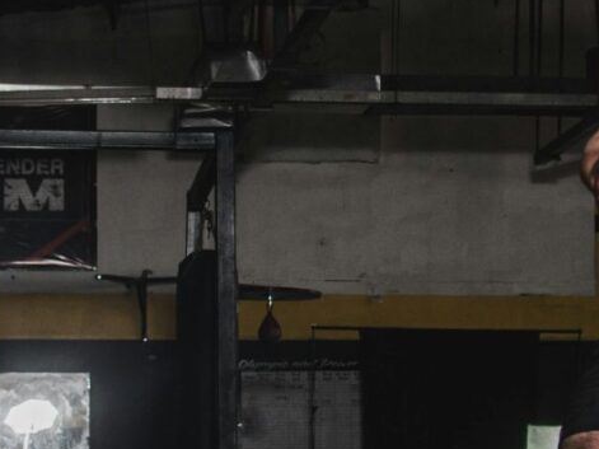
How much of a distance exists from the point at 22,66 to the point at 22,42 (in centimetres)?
18

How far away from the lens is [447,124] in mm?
12172

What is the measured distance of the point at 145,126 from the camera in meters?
11.9

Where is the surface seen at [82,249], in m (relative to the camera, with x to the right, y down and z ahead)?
(-1.58, 0.18, 11.76)

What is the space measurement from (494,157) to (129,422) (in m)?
3.38

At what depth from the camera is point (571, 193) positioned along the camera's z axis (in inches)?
484

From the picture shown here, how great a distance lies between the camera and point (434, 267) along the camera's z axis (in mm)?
12106

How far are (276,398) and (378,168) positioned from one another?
6.15 ft

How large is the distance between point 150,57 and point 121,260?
1491mm

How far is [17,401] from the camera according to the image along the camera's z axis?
39.0ft

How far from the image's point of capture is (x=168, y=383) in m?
11.9

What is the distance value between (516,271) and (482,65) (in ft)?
5.15

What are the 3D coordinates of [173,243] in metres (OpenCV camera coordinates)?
(-0.92, 0.14, 11.86)

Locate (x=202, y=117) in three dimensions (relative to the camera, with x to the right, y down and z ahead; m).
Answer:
(-0.50, -0.55, 8.35)

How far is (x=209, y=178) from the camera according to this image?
8583mm

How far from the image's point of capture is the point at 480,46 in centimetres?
1210

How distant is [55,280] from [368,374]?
2.41 metres

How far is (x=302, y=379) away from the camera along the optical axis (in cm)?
1200
